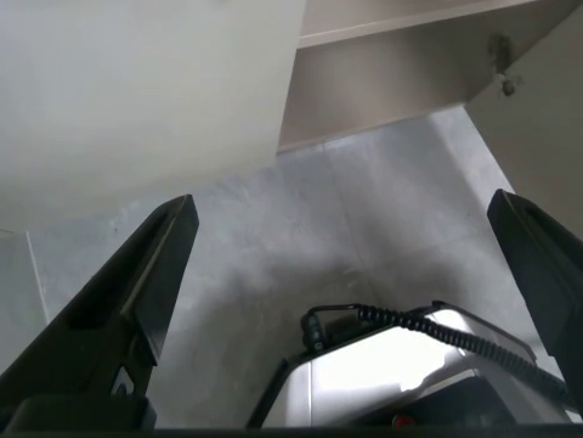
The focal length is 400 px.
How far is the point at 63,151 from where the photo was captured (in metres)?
0.423

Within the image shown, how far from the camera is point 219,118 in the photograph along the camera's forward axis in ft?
1.503

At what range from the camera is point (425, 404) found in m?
0.499

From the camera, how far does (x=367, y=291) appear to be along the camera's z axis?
0.742m

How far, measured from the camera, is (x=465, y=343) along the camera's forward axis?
49.4cm

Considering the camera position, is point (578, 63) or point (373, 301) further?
point (373, 301)

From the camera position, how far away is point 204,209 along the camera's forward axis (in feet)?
2.344

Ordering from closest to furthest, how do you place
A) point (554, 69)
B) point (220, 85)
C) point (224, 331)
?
point (220, 85) < point (554, 69) < point (224, 331)

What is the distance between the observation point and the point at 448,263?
0.774 m

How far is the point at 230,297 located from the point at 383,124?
405 millimetres

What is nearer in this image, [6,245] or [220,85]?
[220,85]

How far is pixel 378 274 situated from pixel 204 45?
544 millimetres

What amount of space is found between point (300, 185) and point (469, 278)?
389 millimetres

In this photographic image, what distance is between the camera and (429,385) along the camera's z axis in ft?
1.642

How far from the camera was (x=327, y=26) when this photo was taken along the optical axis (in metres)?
0.383

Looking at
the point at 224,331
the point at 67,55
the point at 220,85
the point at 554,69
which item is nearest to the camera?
the point at 67,55

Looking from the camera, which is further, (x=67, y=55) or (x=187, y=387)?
(x=187, y=387)

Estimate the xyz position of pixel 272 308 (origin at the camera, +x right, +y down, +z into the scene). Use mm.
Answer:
(-33, 160, 713)

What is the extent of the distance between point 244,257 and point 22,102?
44.0cm

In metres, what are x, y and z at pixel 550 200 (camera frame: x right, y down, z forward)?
(0.415, -0.030, 0.606)

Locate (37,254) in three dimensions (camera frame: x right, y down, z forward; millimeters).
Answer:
(-412, 58, 663)

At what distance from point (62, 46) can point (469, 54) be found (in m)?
0.629

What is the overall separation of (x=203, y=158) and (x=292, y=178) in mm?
221
